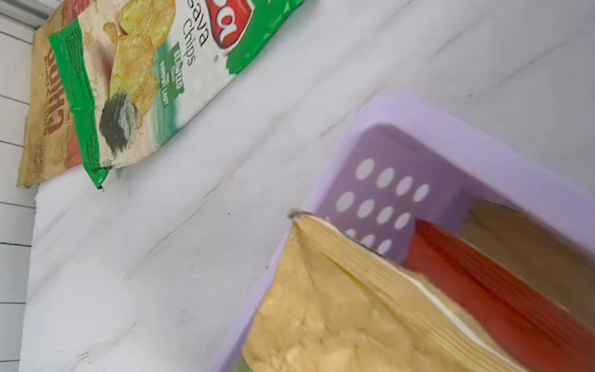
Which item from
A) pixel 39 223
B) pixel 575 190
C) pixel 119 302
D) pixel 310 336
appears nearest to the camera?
pixel 575 190

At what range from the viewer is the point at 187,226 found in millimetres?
391

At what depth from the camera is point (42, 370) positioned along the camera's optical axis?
1.773ft

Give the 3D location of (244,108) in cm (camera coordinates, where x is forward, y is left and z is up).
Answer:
(36.7, 4.2, 5.2)

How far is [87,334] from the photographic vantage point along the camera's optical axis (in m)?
0.48

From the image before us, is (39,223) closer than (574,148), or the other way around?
(574,148)

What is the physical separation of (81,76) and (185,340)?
0.30m

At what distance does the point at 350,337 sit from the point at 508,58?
0.497ft

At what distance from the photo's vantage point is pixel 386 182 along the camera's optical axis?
0.687 feet

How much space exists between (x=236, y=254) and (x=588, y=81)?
223 mm

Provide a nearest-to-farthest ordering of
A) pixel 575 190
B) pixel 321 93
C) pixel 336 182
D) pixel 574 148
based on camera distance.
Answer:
pixel 575 190, pixel 336 182, pixel 574 148, pixel 321 93

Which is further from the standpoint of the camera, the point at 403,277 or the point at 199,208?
the point at 199,208

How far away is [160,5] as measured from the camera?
46.8 cm

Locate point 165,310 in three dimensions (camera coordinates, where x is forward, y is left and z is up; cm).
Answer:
(39.1, 11.7, -10.2)

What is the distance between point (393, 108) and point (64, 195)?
515 millimetres

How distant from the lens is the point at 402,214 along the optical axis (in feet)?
0.74

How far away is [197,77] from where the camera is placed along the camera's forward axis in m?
0.41

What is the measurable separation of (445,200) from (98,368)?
0.39 m

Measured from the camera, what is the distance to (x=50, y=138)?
0.62 m

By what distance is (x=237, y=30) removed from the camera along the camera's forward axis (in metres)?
0.38

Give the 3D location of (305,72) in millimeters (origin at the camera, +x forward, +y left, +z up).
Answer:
(332, -2, 68)

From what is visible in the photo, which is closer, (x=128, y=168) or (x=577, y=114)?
(x=577, y=114)
